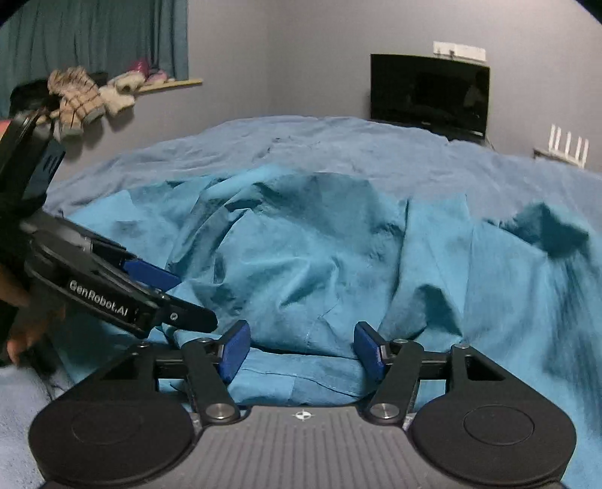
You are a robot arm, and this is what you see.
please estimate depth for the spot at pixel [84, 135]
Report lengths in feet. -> 4.0
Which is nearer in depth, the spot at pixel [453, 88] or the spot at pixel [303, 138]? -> spot at pixel [303, 138]
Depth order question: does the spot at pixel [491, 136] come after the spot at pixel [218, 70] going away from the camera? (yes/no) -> no
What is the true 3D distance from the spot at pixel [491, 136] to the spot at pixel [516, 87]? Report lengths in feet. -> 1.4
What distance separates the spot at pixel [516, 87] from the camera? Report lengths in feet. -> 3.7
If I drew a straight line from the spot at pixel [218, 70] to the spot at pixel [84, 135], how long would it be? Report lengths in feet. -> 4.0
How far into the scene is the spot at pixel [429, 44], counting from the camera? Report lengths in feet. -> 4.3
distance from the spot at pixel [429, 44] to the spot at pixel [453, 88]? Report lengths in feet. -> 1.2
